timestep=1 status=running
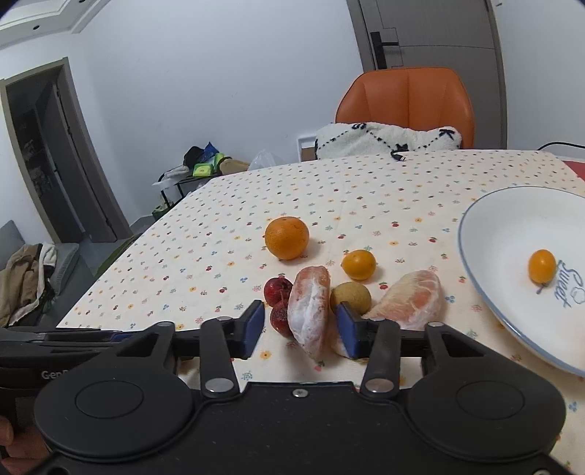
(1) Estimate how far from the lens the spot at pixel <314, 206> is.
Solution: The spot at pixel <314, 206> lies at roughly 340 millimetres from the camera.
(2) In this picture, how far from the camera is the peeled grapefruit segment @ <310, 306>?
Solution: The distance from the camera to the peeled grapefruit segment @ <310, 306> is 157 millimetres.
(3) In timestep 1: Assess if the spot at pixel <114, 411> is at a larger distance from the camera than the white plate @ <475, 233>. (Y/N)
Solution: N
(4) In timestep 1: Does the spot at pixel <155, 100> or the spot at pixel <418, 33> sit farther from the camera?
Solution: Seen from the camera, of the spot at pixel <155, 100> and the spot at pixel <418, 33> the further one is the spot at pixel <155, 100>.
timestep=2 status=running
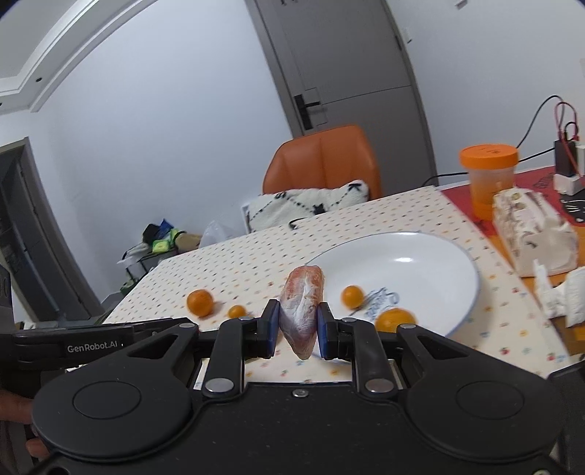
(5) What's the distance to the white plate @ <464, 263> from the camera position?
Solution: The white plate @ <464, 263> appears at a camera distance of 239 millimetres.
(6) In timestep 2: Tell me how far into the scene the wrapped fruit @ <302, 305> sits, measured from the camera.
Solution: The camera's distance to the wrapped fruit @ <302, 305> comes out to 126 millimetres.
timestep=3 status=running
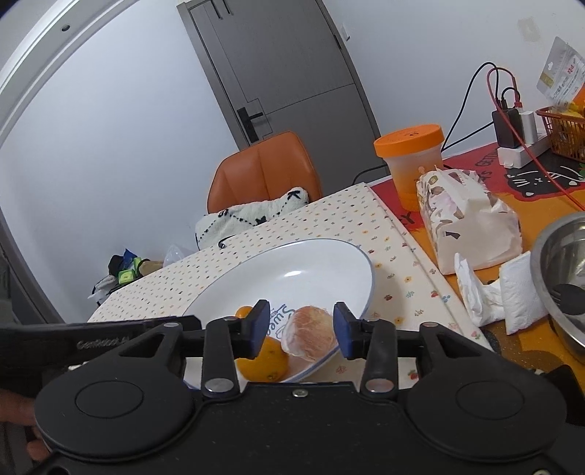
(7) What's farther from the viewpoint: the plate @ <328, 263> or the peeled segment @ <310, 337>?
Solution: For the plate @ <328, 263> versus the peeled segment @ <310, 337>, the deeper object is the plate.
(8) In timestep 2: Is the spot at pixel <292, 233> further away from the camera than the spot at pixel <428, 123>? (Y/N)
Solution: N
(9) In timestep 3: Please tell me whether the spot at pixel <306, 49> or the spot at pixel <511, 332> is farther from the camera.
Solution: As for the spot at pixel <306, 49> and the spot at pixel <511, 332>, the farther away is the spot at pixel <306, 49>.
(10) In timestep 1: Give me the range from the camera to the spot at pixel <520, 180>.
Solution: The image puts the spot at pixel <520, 180> at a depth of 279 millimetres.
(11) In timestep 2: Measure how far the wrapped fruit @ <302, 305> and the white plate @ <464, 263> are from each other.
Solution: Straight-line distance, the wrapped fruit @ <302, 305> to the white plate @ <464, 263>: 200 millimetres.
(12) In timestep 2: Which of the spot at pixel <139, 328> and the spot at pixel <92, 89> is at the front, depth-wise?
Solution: Of the spot at pixel <139, 328> and the spot at pixel <92, 89>, the one in front from the camera's view is the spot at pixel <139, 328>.
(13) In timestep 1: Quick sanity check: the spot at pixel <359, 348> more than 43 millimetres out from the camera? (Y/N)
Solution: Y
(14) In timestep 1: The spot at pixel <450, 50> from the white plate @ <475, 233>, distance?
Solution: Straight-line distance, the spot at pixel <450, 50> to the white plate @ <475, 233>: 1594 millimetres.
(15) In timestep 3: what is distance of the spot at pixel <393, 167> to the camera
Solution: The camera is separated from the spot at pixel <393, 167> by 350 millimetres.
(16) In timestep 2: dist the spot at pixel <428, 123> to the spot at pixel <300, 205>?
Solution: The 3D distance between the spot at pixel <428, 123> and the spot at pixel <300, 205> comes to 1180 millimetres.
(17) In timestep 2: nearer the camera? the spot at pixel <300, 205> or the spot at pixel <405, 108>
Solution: Of the spot at pixel <300, 205> and the spot at pixel <405, 108>, the one in front from the camera's view is the spot at pixel <300, 205>.
